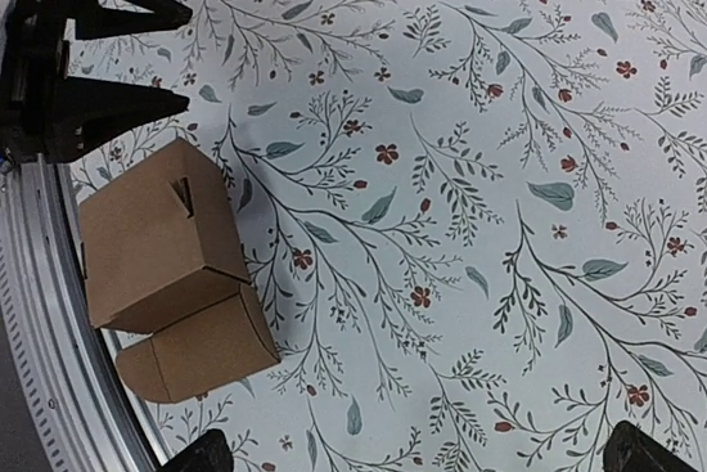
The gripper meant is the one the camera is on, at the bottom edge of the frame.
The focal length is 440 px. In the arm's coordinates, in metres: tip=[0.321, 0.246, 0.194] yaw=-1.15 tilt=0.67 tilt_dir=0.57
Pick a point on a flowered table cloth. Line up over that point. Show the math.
Flowered table cloth: at (518, 153)
Going straight down, the gripper lands at: (454, 377)
Gap right in the image: about 0.053 m
Gap up in the image: about 0.150 m
Image right, in the arm's axes = (cos(yaw), sin(yaw)) = (cos(-1.15), sin(-1.15)) = (0.408, -0.913)
Image up, in the arm's axes = (-sin(yaw), cos(yaw)) = (0.913, 0.408)
Move = gap right * image right + gap up * image up = 0.053 * (0.408, -0.913) + 0.150 * (0.913, 0.408) = (0.159, 0.013) m
New position = tip + move = (0.321, 0.246) + (0.159, 0.013) = (0.480, 0.259) m
Distance to move = sqrt(0.159^2 + 0.013^2) = 0.160 m
Lined up already (within 0.02 m)? 0.160 >= 0.02, so no
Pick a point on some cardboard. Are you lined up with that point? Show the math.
Cardboard: at (221, 344)
Going straight down, the gripper lands at: (454, 377)
Gap right in the image: about -0.168 m
Gap up in the image: about 0.021 m
Image right, in the arm's axes = (cos(yaw), sin(yaw)) = (cos(-1.15), sin(-1.15)) = (0.408, -0.913)
Image up, in the arm's axes = (-sin(yaw), cos(yaw)) = (0.913, 0.408)
Move = gap right * image right + gap up * image up = -0.168 * (0.408, -0.913) + 0.021 * (0.913, 0.408) = (-0.049, 0.162) m
New position = tip + move = (0.321, 0.246) + (-0.049, 0.162) = (0.272, 0.408) m
Distance to move = sqrt((-0.049)^2 + 0.162^2) = 0.169 m
Lined up (within 0.02 m)? 0.169 >= 0.02, so no
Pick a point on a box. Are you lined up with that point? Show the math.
Box: at (158, 230)
Going straight down, the gripper lands at: (454, 377)
Gap right in the image: about -0.183 m
Gap up in the image: about 0.093 m
Image right, in the arm's axes = (cos(yaw), sin(yaw)) = (cos(-1.15), sin(-1.15)) = (0.408, -0.913)
Image up, in the arm's axes = (-sin(yaw), cos(yaw)) = (0.913, 0.408)
Move = gap right * image right + gap up * image up = -0.183 * (0.408, -0.913) + 0.093 * (0.913, 0.408) = (0.010, 0.205) m
New position = tip + move = (0.321, 0.246) + (0.010, 0.205) = (0.331, 0.451) m
Distance to move = sqrt(0.010^2 + 0.205^2) = 0.205 m
Lined up (within 0.02 m)? 0.205 >= 0.02, so no
